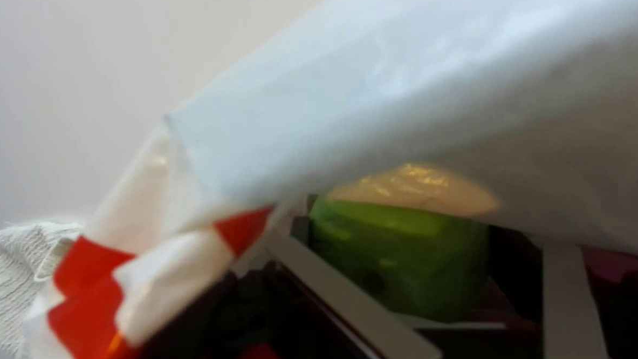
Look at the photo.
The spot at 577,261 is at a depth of twelve centimetres.
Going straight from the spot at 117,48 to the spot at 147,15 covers four centimetres.
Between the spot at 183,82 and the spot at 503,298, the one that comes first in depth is the spot at 503,298.
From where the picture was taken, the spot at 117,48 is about twenty-seven centimetres away.
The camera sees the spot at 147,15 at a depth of twenty-five centimetres.
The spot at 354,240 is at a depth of thirteen centimetres.
